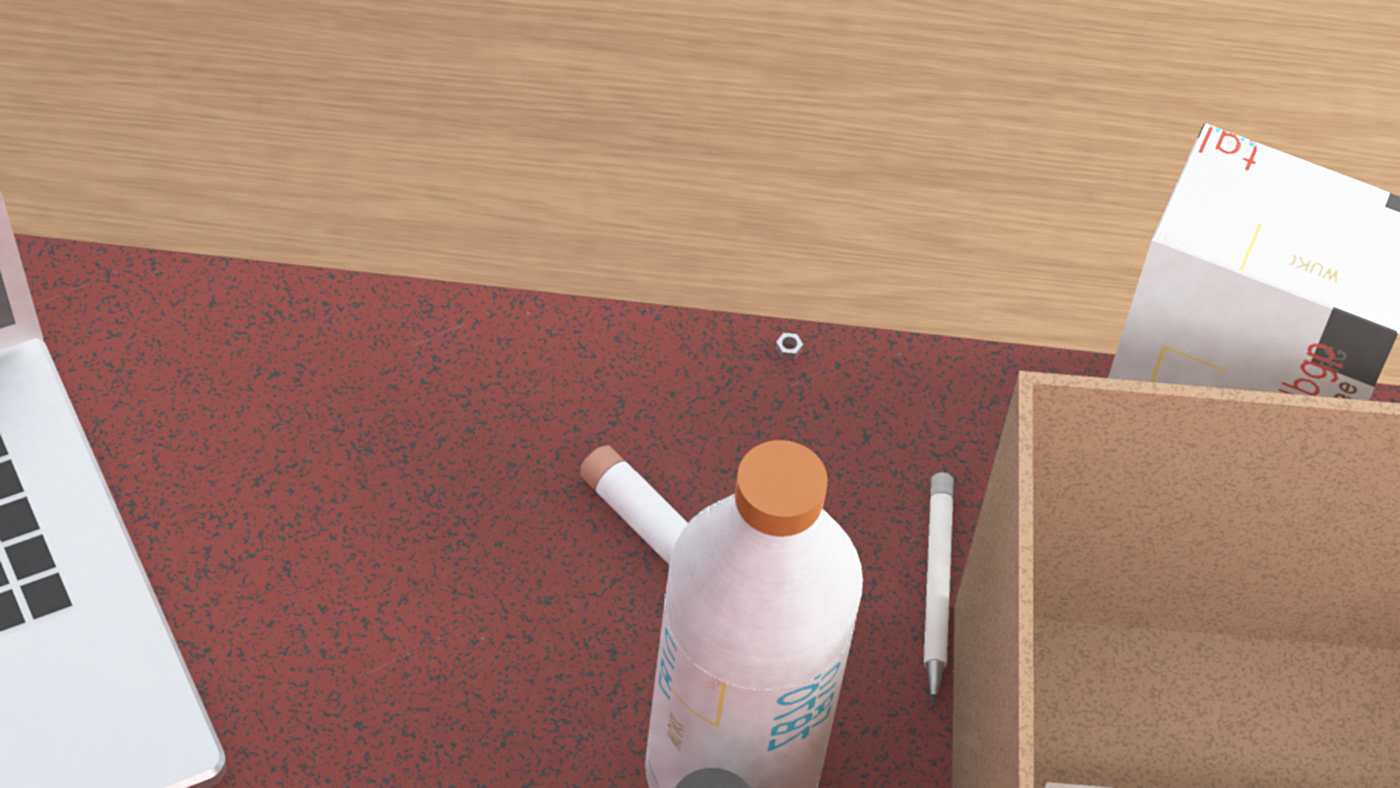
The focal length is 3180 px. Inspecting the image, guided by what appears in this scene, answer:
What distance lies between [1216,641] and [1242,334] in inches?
5.43

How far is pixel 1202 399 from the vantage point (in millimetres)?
1143

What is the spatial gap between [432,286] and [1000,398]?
24.5cm

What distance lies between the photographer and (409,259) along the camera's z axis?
7.987 ft

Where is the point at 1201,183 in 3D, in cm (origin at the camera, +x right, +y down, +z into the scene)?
(19.1, -8.0, 121.0)

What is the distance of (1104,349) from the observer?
2433 millimetres

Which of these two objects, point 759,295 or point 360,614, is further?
point 759,295

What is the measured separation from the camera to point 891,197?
2.500 meters

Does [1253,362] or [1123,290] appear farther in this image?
[1123,290]

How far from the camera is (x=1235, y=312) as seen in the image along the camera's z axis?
1.207 metres

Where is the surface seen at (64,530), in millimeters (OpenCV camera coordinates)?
(-252, 54, 1261)

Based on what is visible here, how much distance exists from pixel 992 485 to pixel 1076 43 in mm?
1458

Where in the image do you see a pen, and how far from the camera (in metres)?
[938,581], 1.279 metres

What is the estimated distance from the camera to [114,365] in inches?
51.95

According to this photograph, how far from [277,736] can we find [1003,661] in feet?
0.968

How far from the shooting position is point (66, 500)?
1.268 m

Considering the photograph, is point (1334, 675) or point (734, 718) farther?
point (1334, 675)

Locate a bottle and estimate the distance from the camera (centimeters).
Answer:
[755, 629], 108.9 centimeters

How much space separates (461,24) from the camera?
2.566 metres
